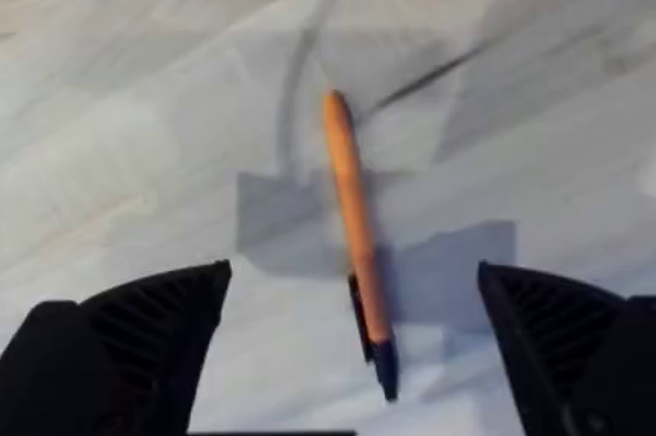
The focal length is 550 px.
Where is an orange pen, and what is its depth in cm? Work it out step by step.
Location: (344, 153)
Opposite edges: (330, 93), (388, 399)
Size in the image = √((388 − 330)² + (399 − 93)²) = 311 px
Physical size ≈ 14.7 cm
Depth = focal length × physical size / size in the image = 550 × 14.7 / 311 = 26.0 cm
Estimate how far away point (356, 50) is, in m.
0.235
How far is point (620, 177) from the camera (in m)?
0.235
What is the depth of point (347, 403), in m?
0.281
